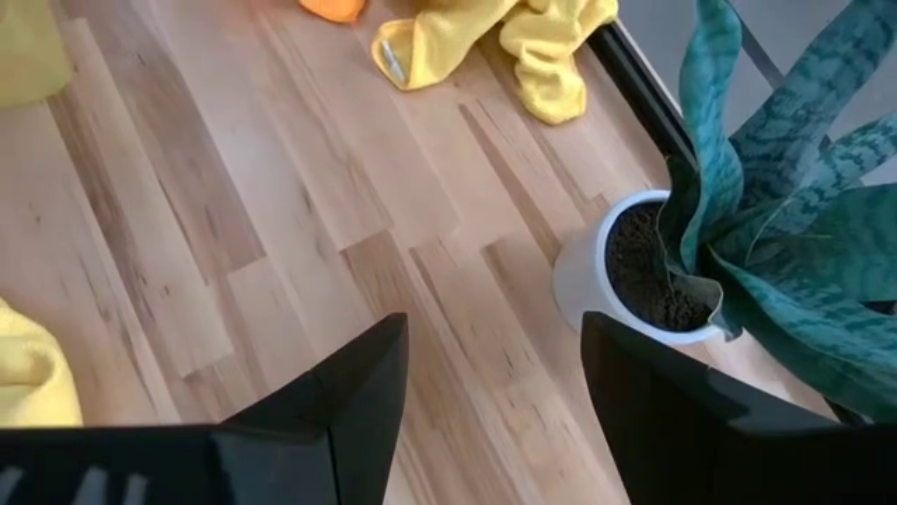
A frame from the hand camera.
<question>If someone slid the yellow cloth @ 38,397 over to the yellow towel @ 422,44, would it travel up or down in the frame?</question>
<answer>up</answer>
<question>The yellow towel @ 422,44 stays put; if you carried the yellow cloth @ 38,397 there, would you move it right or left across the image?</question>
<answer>right</answer>
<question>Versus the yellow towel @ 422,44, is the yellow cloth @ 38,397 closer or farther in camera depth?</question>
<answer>closer</answer>
